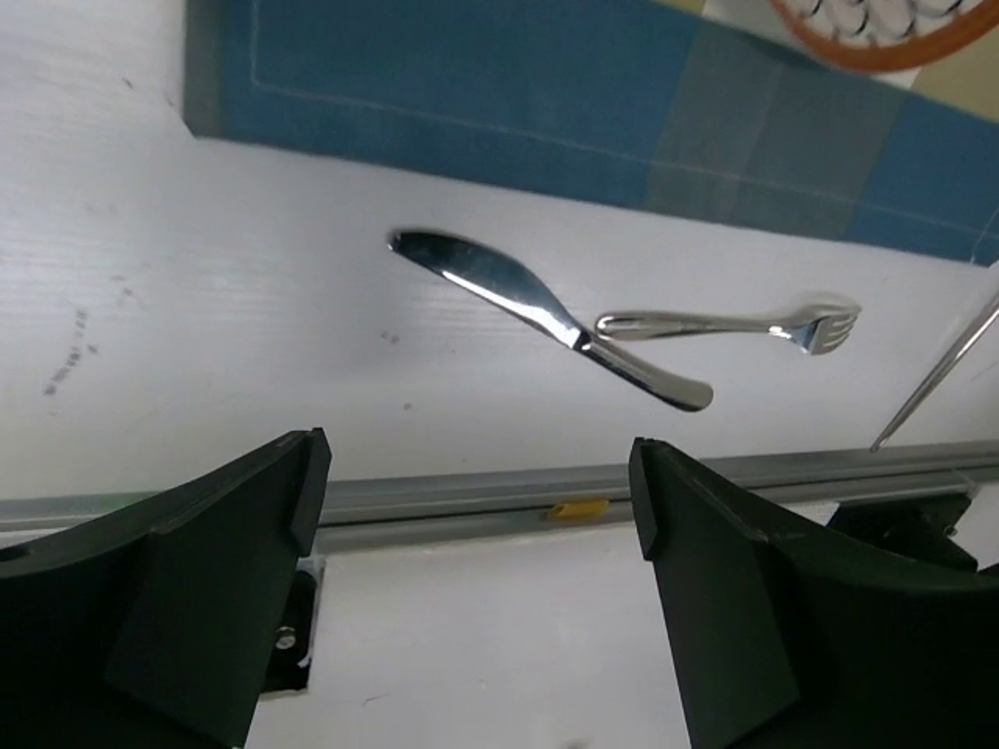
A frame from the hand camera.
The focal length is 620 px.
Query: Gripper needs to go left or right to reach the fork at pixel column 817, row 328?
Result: Right, I think.
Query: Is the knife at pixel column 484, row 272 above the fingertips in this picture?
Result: Yes.
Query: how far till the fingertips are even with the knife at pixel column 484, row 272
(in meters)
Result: I'd say 0.130 m.
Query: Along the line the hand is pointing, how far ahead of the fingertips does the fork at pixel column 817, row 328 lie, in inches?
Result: Approximately 6.8 in.
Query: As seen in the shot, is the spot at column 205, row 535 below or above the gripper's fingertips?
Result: The spot at column 205, row 535 appears below the gripper's fingertips in the shot.
